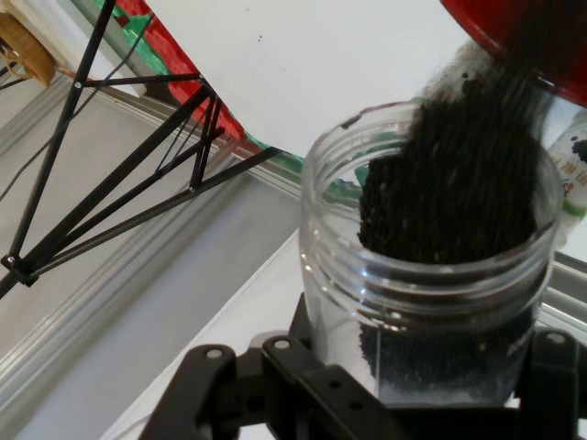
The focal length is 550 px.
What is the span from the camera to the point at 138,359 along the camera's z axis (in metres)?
1.004

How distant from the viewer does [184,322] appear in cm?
100.6

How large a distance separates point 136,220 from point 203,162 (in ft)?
0.465

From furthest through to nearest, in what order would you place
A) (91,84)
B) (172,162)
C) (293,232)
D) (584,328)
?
1. (172,162)
2. (293,232)
3. (91,84)
4. (584,328)

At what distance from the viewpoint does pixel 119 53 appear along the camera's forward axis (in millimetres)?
1275

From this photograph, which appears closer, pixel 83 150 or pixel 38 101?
pixel 83 150

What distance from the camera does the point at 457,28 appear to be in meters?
0.329

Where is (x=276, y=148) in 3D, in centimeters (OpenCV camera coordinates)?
(-2.4, -10.7, 81.4)

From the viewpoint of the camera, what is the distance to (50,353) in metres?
1.115

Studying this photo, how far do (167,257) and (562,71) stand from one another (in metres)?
1.014

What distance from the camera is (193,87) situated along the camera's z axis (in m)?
1.158

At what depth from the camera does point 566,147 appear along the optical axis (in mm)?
282

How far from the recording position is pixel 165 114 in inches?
61.45

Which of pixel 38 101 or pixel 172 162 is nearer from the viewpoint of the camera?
pixel 172 162

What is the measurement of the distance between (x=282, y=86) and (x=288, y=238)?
436 millimetres

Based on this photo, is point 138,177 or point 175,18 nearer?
point 175,18

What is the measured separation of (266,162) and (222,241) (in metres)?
0.182

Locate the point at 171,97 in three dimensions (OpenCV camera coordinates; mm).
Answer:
(-349, -353, 1595)

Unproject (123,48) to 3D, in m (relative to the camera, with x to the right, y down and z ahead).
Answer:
(-0.385, -0.393, 1.270)

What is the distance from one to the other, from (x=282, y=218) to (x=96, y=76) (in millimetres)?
776

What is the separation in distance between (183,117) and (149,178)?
173 mm

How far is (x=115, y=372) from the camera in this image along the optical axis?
1.013 m

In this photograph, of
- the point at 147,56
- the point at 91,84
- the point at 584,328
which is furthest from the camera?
the point at 147,56
